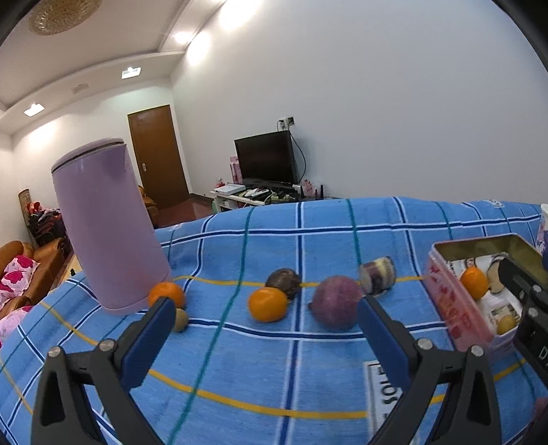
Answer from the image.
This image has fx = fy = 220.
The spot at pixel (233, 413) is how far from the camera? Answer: 4.6 inches
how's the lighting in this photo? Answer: bright and fairly even
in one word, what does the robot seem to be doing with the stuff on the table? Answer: sorting
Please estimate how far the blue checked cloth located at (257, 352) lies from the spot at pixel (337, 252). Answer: 6.5 inches
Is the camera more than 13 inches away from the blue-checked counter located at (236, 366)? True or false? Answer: False
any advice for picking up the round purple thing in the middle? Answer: grip it gently around its sides so it doesn't get squashed or roll away.
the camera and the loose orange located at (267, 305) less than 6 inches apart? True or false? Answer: False
